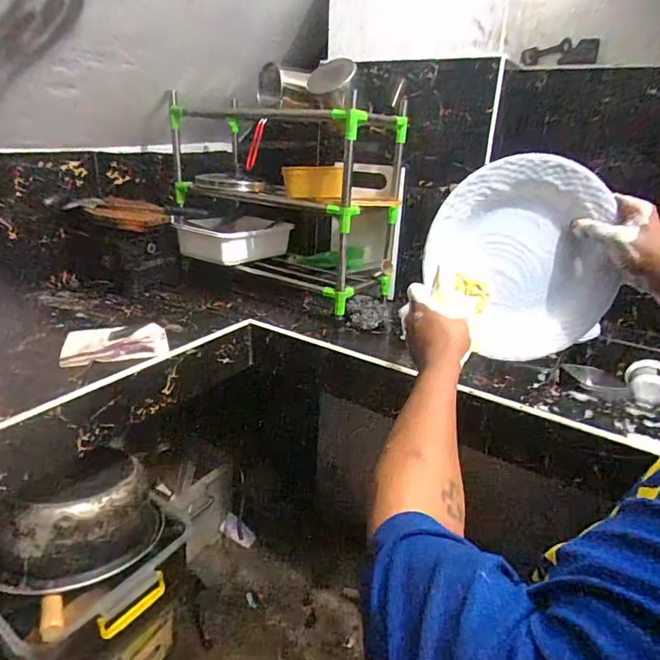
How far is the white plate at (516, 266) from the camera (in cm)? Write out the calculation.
Edges: (522, 153), (522, 361)
Physical span ≈ 26.5 cm
Apparent span = 361 - 153 = 208 px
Focal length ≈ 470 px
Distance = focal length · physical span / apparent span = 470 · 26.5 / 208 = 59.9 cm
